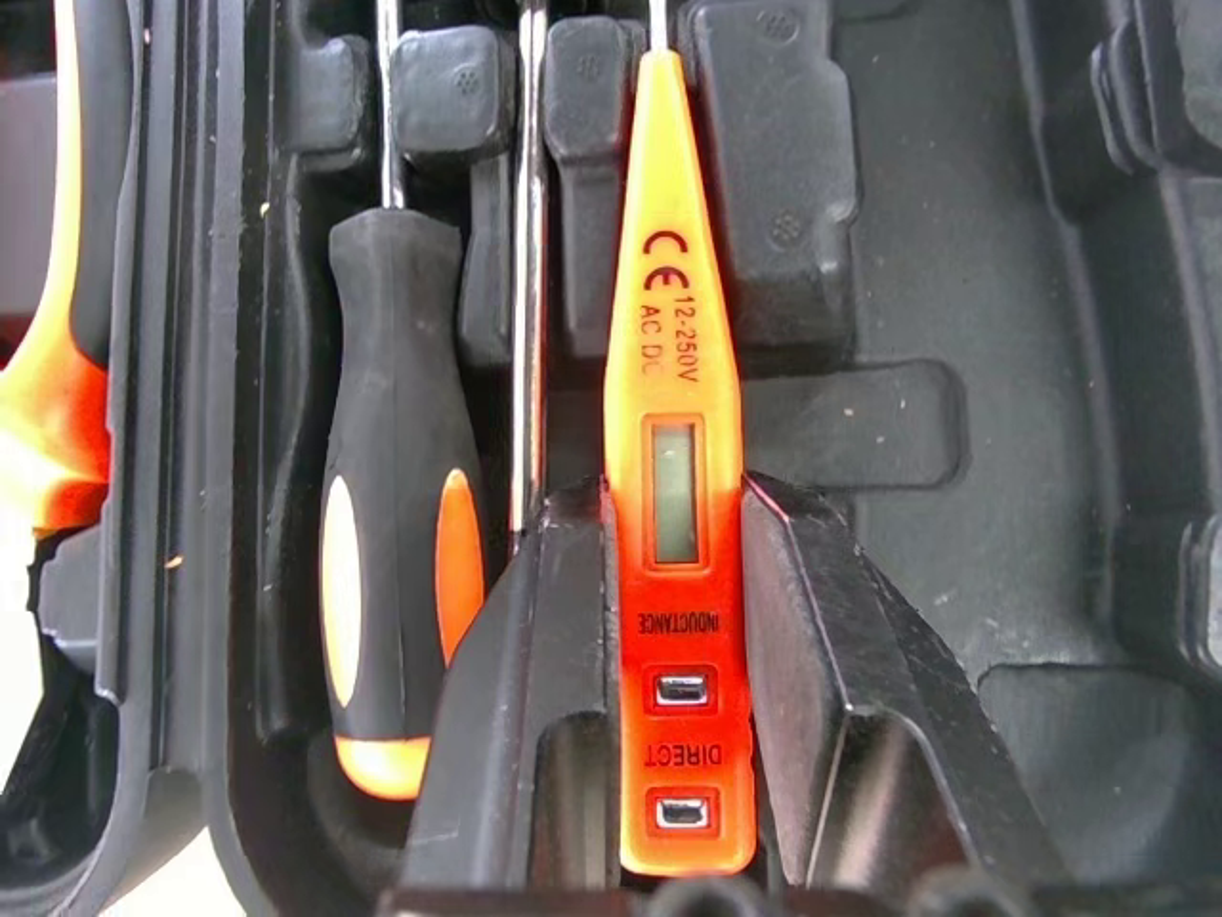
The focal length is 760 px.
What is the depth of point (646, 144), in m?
0.10
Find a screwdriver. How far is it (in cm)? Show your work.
Pixel: (390, 518)
Opposite edges: (401, 161), (401, 799)
Size in pixels = 799 - 161 = 638 px
Physical size ≈ 9.1 cm
Depth = focal length * physical size / size in pixels = 760 * 9.1 / 638 = 10.8 cm
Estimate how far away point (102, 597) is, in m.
0.10
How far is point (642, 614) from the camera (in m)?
0.09
